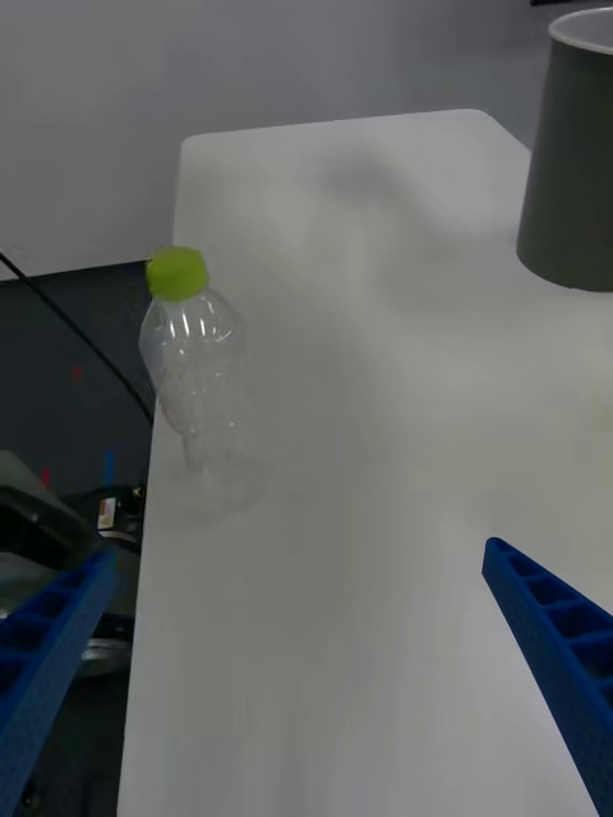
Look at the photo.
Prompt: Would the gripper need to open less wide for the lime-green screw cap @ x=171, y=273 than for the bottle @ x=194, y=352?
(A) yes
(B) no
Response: A

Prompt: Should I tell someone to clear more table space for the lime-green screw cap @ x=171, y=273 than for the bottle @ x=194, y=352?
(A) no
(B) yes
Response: A

